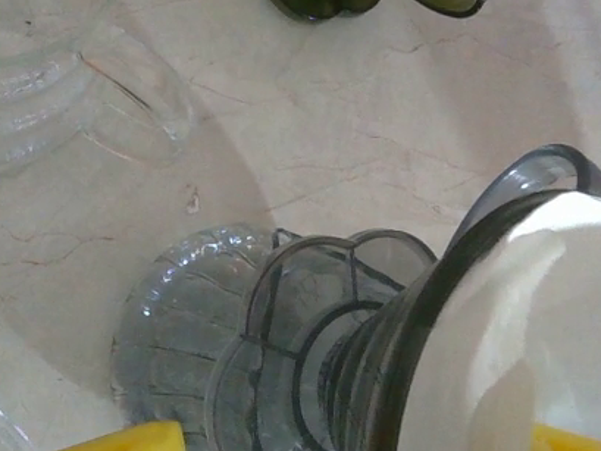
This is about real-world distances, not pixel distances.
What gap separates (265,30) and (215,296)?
12.7cm

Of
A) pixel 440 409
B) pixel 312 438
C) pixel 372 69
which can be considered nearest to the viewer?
pixel 440 409

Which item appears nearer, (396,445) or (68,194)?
(396,445)

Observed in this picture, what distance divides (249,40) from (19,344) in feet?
0.528

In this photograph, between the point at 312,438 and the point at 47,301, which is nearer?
the point at 312,438

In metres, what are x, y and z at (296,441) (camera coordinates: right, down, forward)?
(-0.001, 0.061, 0.162)

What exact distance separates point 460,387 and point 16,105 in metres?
0.200

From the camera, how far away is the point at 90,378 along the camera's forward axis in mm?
229

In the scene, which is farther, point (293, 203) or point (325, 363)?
point (293, 203)

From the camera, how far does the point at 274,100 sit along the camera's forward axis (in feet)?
0.904

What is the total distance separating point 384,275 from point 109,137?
12.8 centimetres

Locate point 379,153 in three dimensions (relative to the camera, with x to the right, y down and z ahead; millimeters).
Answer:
(43, -39, 309)

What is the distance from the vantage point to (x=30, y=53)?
0.726 ft

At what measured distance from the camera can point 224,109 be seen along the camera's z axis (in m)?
0.262

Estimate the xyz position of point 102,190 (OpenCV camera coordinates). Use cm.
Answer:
(-7.8, -1.4, 23.4)

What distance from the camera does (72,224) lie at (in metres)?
0.228

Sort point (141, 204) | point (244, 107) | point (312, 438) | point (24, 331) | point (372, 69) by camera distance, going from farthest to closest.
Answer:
point (372, 69) → point (244, 107) → point (141, 204) → point (24, 331) → point (312, 438)

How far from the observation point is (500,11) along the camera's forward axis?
36.5 centimetres

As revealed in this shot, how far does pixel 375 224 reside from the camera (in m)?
0.306

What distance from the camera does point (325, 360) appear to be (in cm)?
16.6

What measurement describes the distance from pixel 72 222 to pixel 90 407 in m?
0.073

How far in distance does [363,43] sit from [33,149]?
17.2cm

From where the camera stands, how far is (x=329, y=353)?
168 mm
